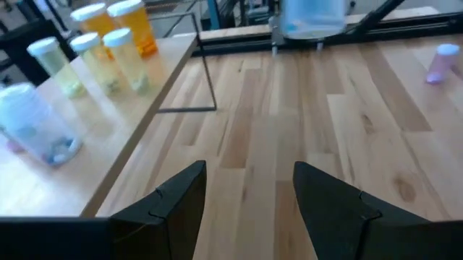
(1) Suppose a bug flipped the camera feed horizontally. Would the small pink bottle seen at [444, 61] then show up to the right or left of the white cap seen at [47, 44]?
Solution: left
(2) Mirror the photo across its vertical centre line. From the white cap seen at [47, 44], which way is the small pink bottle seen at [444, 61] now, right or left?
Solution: left
